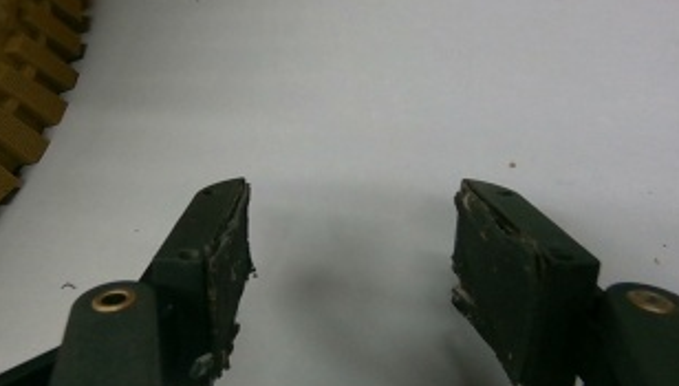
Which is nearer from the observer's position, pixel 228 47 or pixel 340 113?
pixel 340 113

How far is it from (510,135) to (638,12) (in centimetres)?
6.1

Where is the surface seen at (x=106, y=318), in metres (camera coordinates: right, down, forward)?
(-0.031, 0.017, 0.063)

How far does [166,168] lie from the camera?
0.500 ft

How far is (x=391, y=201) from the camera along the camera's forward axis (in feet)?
0.430

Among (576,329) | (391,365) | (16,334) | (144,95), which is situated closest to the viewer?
(576,329)

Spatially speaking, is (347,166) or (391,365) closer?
(391,365)

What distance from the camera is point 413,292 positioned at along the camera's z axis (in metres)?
0.117

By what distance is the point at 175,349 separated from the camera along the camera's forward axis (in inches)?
2.91

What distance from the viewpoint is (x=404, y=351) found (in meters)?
0.110

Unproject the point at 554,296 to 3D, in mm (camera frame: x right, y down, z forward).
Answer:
(29, 14, 67)

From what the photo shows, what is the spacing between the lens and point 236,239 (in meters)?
0.089

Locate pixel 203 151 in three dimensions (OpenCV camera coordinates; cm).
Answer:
(-4.4, -1.4, 15.4)

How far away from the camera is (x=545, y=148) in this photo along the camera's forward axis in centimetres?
13.1

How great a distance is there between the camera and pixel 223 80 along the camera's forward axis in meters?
0.170

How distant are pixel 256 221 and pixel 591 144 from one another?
0.093 meters

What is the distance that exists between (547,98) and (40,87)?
170 millimetres

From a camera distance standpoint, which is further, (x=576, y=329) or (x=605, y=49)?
(x=605, y=49)

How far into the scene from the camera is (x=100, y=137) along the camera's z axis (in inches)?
6.56

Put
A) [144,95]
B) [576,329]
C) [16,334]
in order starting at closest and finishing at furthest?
[576,329]
[16,334]
[144,95]

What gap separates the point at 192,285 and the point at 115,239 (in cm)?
8.3
